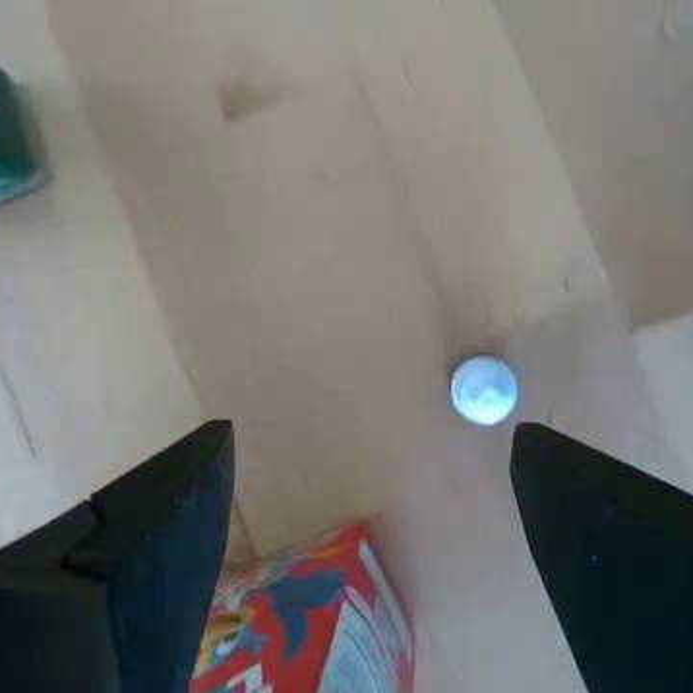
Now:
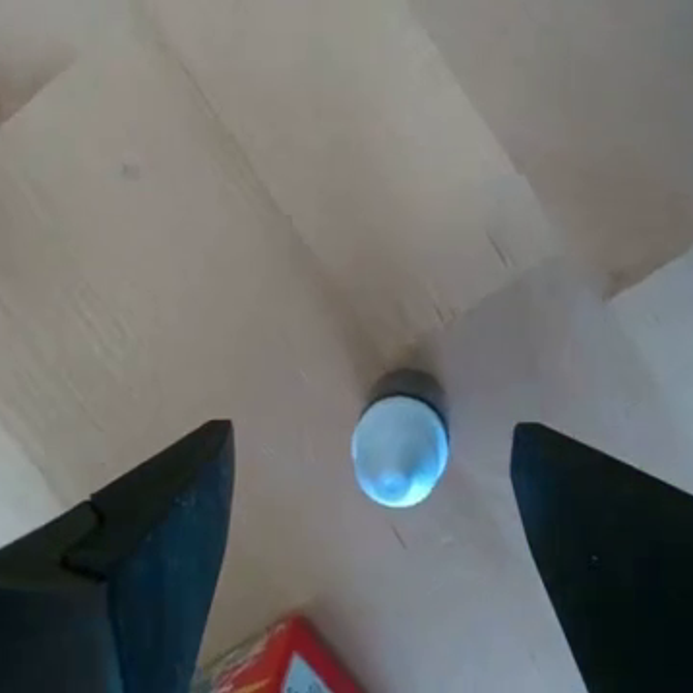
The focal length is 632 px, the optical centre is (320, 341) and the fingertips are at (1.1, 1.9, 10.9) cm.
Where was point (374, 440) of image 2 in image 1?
[469, 381]
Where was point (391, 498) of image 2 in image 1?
[477, 415]
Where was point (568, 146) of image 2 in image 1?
[626, 224]
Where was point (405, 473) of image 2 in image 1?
[491, 400]
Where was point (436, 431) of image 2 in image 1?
[512, 382]
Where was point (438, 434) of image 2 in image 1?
[513, 385]
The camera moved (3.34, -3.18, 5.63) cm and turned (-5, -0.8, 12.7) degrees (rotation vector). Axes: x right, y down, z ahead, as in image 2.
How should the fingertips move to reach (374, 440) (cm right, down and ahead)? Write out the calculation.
Same point in image 1: (469, 381)
Lens distortion: small
With the camera's turn undone = (469, 381) rotated by (5, 0.8, -12.7) degrees = (477, 291)
Parallax in y = 291 - 440 = -149 px
Pixels from centre = 291 - 341 = -50 px
Depth = (focal length · move down - pixels from centre · move ahead) / parallax = (632 · (-3.18) - (-50) · 5.63) / (-149) = (-2009.76 - (-281.5)) / (-149) = -1728.26 / (-149) = 11.6 cm
Right of the camera = (x - centre x) · depth / focal length = (374 - 320) · 11.6 / 632 = 1.0 cm
Down from the camera = (y - centre y) · depth / focal length = (440 - 341) · 11.6 / 632 = 1.8 cm
From the fingertips = (right, down, depth) - fingertips = (1.0, 1.8, 11.6) - (1.1, 1.9, 10.9) = (-0.1, -0.1, 0.7) cm
Between the fingers? maybe
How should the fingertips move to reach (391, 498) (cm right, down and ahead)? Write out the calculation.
Same point in image 1: (477, 415)
Lens distortion: small
With the camera's turn undone = (477, 415) rotated by (5, 0.8, -12.7) degrees = (492, 323)
Parallax in y = 323 - 498 = -175 px
Pixels from centre = 323 - 341 = -18 px
Depth = (focal length · move down - pixels from centre · move ahead) / parallax = (632 · (-3.18) - (-18) · 5.63) / (-175) = (-2009.76 - (-101.34)) / (-175) = -1908.42 / (-175) = 10.9 cm
Right of the camera = (x - centre x) · depth / focal length = (391 - 320) · 10.9 / 632 = 1.2 cm
Down from the camera = (y - centre y) · depth / focal length = (498 - 341) · 10.9 / 632 = 2.7 cm
From the fingertips = (right, down, depth) - fingertips = (1.2, 2.7, 10.9) - (1.1, 1.9, 10.9) = (0.1, 0.8, 0.0) cm
Between the fingers? yes
